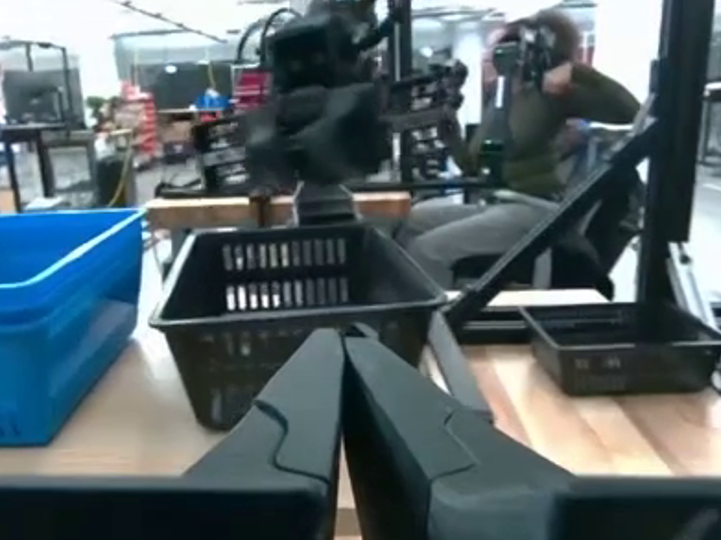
[request] Where along the depth axis is the spot at (179, 362), counting from the camera, in inches?
[reply] 8.8 inches
[request] Range to the spot at (415, 406), in inches?
[reply] 2.9 inches
[request] Need to know the nearer one: the spot at (349, 150) or the spot at (11, 351).
[reply] the spot at (11, 351)
[request] Can you tell how far the spot at (52, 330) is from the camera, in inches?
[reply] 8.8 inches
[request] What's the camera depth reading for the spot at (277, 533), in inches?
[reply] 1.3 inches
